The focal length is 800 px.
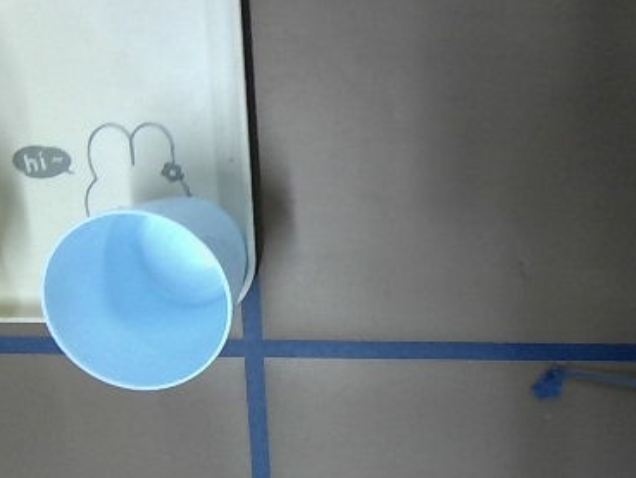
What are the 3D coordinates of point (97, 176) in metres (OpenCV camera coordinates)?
(-0.104, -0.029, 0.400)

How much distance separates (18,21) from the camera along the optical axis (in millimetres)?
386

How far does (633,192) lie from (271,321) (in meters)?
0.192

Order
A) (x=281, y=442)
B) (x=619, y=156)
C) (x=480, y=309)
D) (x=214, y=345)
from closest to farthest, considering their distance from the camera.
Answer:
1. (x=214, y=345)
2. (x=619, y=156)
3. (x=480, y=309)
4. (x=281, y=442)

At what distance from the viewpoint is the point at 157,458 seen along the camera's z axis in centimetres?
44.3

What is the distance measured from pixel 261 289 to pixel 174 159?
0.076m

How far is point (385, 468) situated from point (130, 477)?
14.0 centimetres

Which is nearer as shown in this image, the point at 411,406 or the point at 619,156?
the point at 619,156

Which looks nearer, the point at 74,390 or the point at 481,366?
the point at 481,366

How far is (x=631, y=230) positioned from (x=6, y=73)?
30.5cm

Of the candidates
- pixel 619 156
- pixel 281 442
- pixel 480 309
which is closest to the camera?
pixel 619 156

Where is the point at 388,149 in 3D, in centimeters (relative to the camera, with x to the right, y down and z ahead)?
(3.4, -4.3, 38.1)

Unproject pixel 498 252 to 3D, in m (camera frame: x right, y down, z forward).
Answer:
(0.089, 0.007, 0.388)

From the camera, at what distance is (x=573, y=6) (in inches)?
14.03

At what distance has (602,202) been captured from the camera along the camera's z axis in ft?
1.232

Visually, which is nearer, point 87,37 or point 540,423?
point 87,37

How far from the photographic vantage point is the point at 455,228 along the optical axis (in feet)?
1.270

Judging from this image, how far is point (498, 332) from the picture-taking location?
40.1 centimetres

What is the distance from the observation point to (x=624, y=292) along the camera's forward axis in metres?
0.386

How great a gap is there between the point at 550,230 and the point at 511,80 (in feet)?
0.246

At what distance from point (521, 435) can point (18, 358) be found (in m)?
0.268

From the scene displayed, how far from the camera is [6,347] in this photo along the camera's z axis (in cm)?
43.6

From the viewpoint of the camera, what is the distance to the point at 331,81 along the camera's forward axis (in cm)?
37.8
